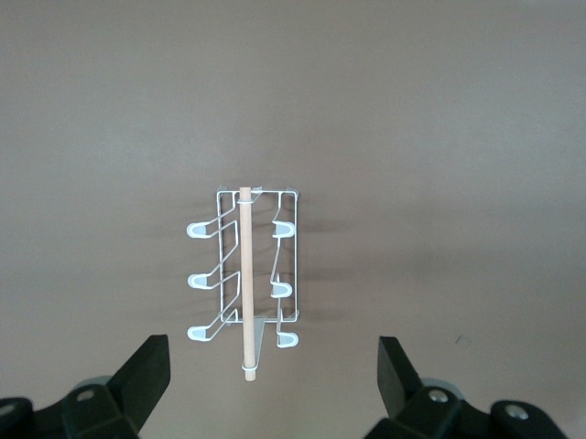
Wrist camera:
to point at the wooden dowel how must the gripper move in left right and up down -> 50 mm to the left, 77 mm up
would 200 mm of forward travel leave the gripper short of the wooden dowel -> Yep
